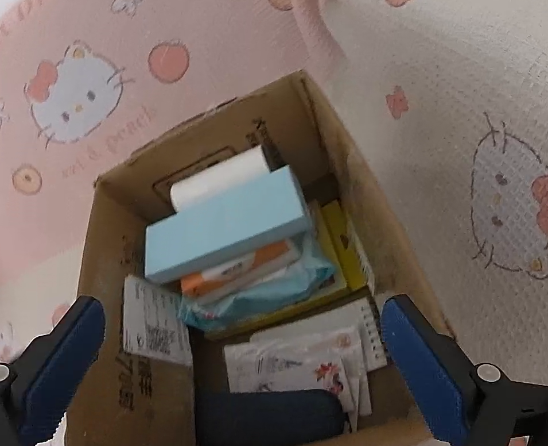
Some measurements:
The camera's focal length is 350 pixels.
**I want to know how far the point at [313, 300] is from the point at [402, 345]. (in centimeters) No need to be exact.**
26 cm

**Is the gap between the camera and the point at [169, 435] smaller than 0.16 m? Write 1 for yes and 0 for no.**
0

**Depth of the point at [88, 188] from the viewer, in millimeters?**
585 mm

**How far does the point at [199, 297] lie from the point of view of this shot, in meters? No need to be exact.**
0.33 m

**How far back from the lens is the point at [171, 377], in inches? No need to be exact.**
12 in

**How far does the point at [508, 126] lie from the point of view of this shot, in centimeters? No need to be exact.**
20 cm

